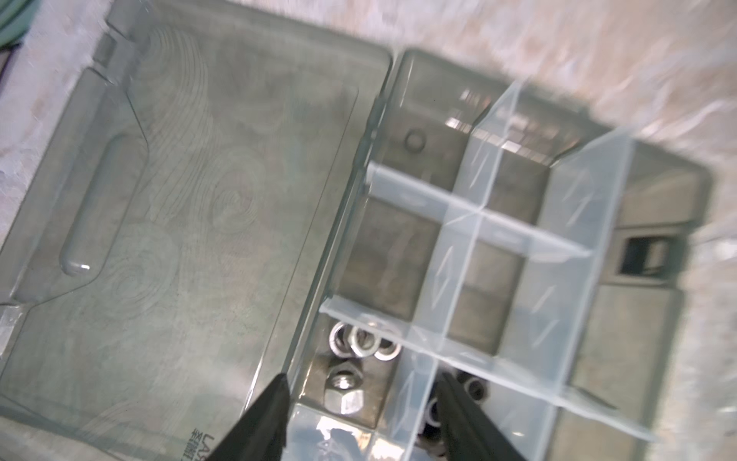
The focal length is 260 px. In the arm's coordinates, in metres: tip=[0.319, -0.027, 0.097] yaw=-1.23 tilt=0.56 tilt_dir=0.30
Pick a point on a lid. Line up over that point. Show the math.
Lid: at (162, 253)
Where the gripper would land: (358, 329)
Offset right in the image ~ -0.139 m
Offset up in the image ~ 0.048 m
Image right, in the arm's axes = (cos(yaw), sin(yaw)) = (cos(-1.23), sin(-1.23)) = (0.334, -0.942)
Image up, in the arm's axes = (-sin(yaw), cos(yaw)) = (0.942, 0.334)
Move = offset right * image right + offset up * image up = -0.139 * (0.334, -0.942) + 0.048 * (0.942, 0.334) = (-0.001, 0.147) m
Target = tip + move = (0.319, -0.027) + (-0.001, 0.147) = (0.318, 0.120) m
Length of the move = sqrt((-0.001)**2 + 0.147**2) = 0.147 m
Lined up before moving (within 0.02 m)? 0.147 >= 0.02, so no
